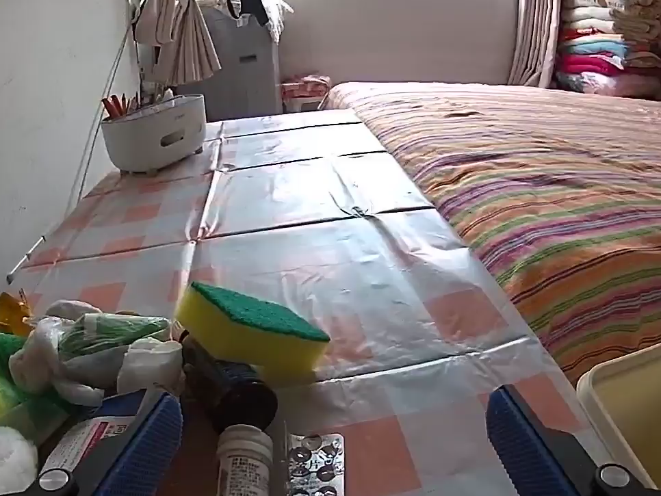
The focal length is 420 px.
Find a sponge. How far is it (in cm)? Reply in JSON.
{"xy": [237, 325], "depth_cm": 23.3}
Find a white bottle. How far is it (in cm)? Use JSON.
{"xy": [244, 452], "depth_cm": 20.6}
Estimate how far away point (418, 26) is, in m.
2.42
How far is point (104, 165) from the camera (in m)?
1.15
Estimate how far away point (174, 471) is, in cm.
22.3
